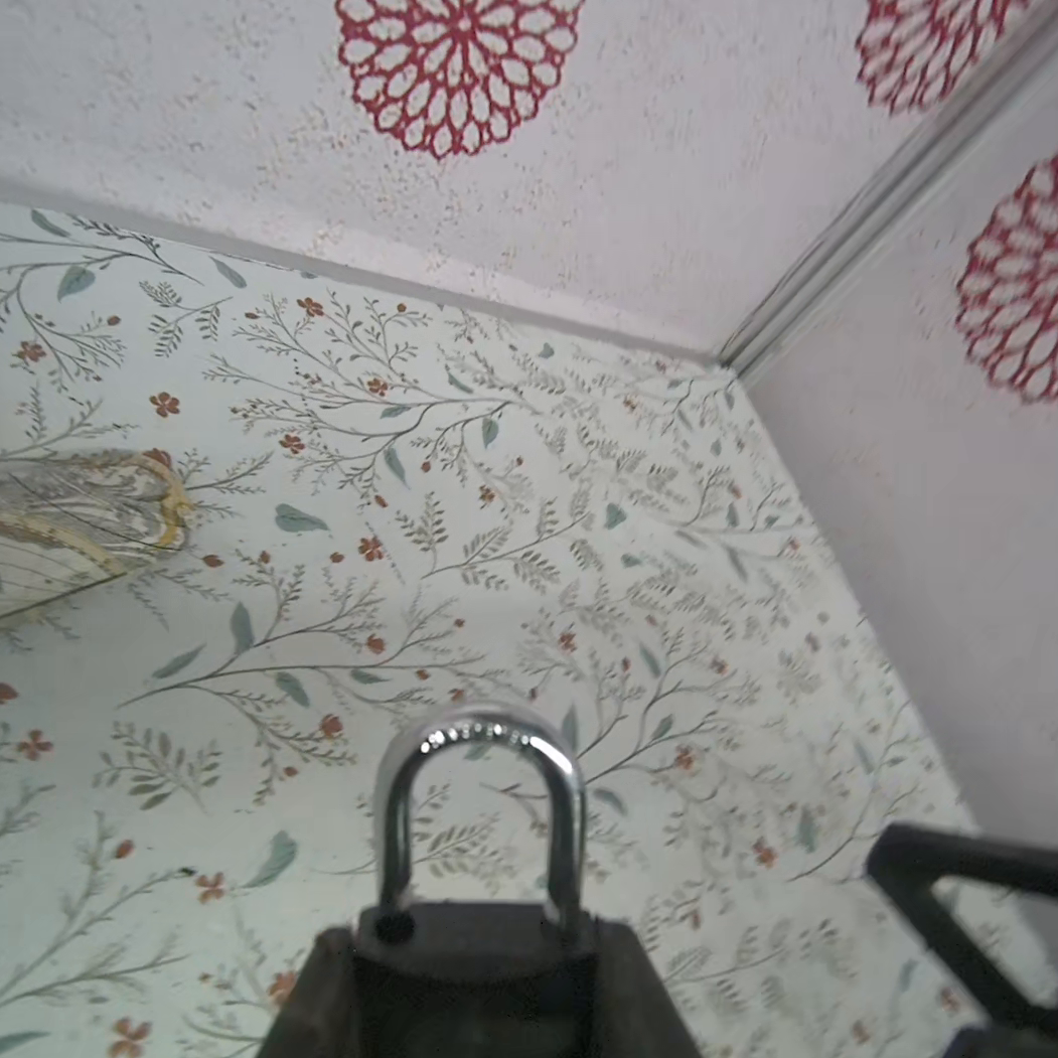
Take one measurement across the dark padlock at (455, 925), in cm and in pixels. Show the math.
True span: about 3.1 cm
Endpoints: (357, 925), (592, 925)
Span in pixels = 592 - 357 = 235 px
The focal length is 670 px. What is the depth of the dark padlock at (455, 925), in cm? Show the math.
Depth = focal length * true span / span in pixels = 670 * 3.1 / 235 = 8.8 cm
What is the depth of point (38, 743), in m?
0.287
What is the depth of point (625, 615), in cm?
49.0
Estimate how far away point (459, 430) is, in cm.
50.6
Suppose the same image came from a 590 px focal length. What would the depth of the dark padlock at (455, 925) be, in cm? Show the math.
Depth = focal length * true span / span in pixels = 590 * 3.1 / 235 = 7.8 cm
